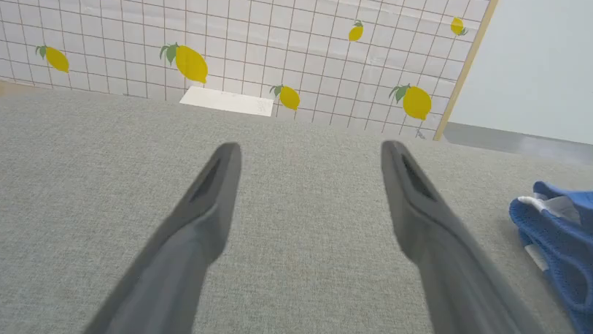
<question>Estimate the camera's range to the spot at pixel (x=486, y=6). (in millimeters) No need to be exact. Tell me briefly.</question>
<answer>Depth: 776 mm.</answer>
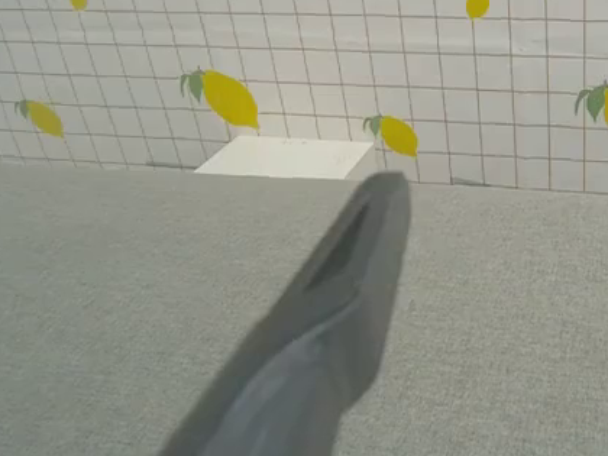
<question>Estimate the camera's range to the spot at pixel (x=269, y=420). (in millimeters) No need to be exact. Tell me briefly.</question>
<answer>Depth: 77 mm.</answer>
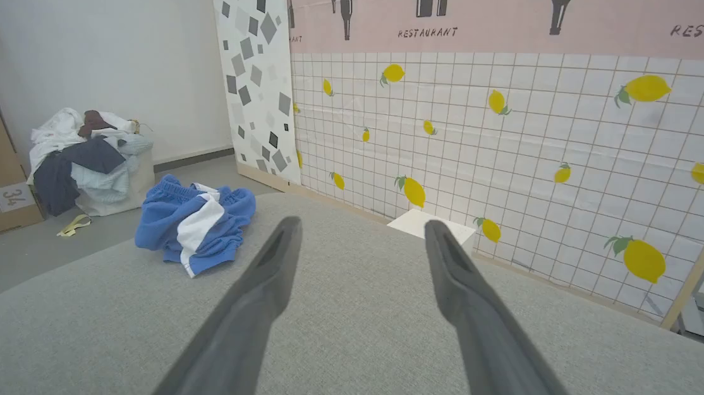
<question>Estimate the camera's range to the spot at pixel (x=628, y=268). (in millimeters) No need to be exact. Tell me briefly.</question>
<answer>Depth: 691 mm.</answer>
